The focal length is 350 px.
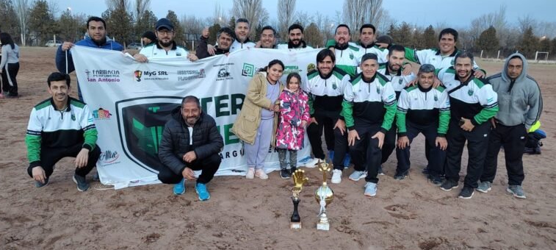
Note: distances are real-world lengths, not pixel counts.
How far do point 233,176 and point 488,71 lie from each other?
77.2 feet

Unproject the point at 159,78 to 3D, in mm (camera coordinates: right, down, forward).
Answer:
(-1605, -633, 4781)

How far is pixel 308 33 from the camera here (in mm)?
38403

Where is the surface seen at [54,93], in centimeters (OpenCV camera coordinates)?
(-257, -36, 405)

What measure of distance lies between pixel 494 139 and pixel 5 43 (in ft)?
39.5

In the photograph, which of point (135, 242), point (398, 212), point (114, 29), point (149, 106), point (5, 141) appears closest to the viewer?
point (135, 242)

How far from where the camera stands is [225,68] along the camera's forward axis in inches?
203

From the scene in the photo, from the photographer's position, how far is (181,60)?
16.0 ft

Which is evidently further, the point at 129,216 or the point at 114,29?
the point at 114,29

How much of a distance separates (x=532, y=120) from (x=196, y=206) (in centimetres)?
424

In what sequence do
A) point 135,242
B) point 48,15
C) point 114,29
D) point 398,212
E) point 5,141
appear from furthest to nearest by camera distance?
point 48,15 > point 114,29 > point 5,141 > point 398,212 > point 135,242

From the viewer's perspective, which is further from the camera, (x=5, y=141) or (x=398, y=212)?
(x=5, y=141)

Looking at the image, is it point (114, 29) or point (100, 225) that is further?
point (114, 29)

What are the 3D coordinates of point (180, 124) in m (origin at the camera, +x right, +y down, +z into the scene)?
(-1.14, 0.00, 4.12)

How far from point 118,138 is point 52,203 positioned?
1087 mm

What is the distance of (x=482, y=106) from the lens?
4.36 metres

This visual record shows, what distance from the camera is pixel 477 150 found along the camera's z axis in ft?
14.8

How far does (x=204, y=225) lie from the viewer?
142 inches

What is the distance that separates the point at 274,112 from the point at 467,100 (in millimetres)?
2508

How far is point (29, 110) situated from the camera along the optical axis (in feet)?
29.1

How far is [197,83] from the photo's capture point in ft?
16.5

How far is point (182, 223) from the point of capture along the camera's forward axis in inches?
143

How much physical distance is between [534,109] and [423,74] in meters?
1.38
